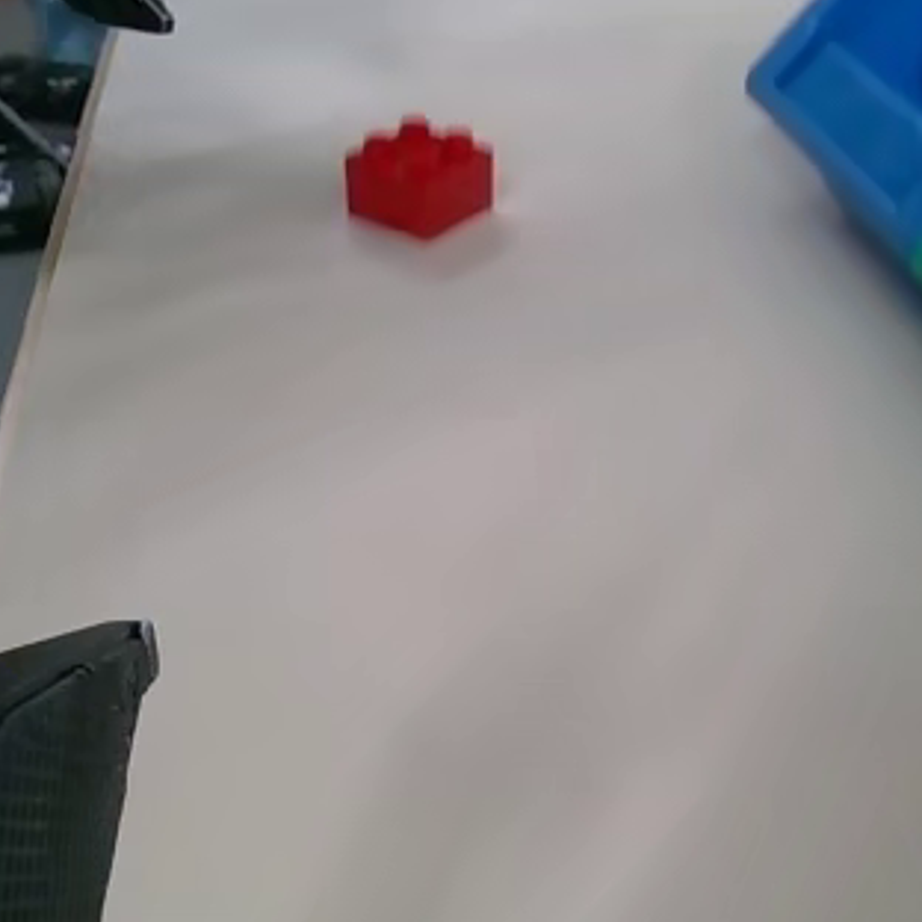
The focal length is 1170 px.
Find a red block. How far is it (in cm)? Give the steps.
Position in the image: (418, 178)
Edge pixels: (347, 178), (492, 178)
Size in the image = 492 - 347 = 145 px
Real size ≈ 4.3 cm
Distance from the camera = focal length × real size / size in the image = 1170 × 4.3 / 145 = 34.7 cm
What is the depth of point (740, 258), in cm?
33.7
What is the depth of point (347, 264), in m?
0.34
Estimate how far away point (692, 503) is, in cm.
24.9
